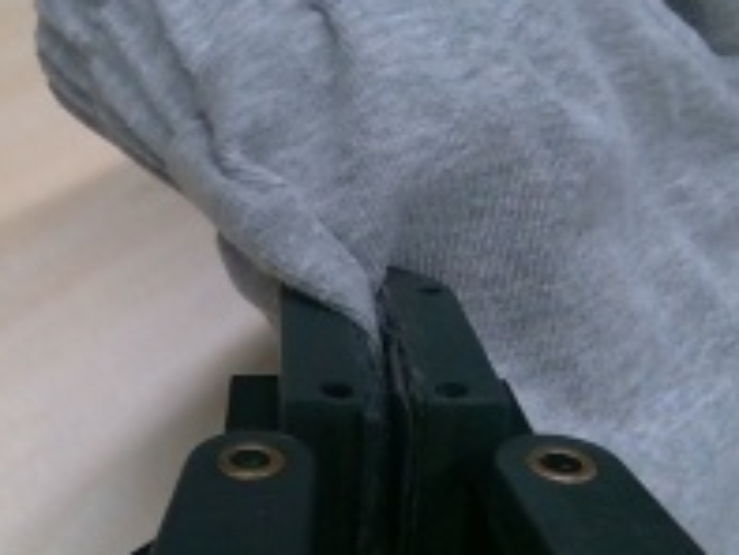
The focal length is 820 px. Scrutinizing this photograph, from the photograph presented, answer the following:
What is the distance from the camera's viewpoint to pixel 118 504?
185mm

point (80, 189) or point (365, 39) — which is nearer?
point (365, 39)

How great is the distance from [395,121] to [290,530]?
6.4 cm

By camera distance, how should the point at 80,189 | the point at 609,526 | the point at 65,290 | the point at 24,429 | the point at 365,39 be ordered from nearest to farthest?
1. the point at 609,526
2. the point at 365,39
3. the point at 24,429
4. the point at 65,290
5. the point at 80,189

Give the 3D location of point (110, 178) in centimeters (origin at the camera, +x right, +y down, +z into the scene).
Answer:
(-7.9, -3.0, 24.2)

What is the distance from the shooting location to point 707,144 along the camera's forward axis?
149 mm

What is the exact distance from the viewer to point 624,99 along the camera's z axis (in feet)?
0.463

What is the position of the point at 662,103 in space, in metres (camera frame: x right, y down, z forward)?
(0.049, -0.030, 0.144)

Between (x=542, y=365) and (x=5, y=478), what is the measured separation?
132 millimetres

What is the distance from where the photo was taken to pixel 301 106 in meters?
0.112

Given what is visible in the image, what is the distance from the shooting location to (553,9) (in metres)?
0.140

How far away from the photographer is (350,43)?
11.7 cm

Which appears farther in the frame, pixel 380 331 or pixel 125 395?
pixel 125 395

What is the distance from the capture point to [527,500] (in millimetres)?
66

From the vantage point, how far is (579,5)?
143mm

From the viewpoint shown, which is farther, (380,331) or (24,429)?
(24,429)

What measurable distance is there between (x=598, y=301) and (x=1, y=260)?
165 mm

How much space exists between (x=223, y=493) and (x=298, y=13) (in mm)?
81

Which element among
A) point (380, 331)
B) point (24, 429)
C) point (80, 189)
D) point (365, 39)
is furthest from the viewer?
point (80, 189)

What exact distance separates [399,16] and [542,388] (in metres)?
0.060

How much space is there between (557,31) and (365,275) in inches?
2.42

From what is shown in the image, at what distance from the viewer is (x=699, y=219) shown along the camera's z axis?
148 millimetres

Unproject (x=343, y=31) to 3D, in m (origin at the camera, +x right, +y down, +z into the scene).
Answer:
(-0.004, -0.036, 0.119)
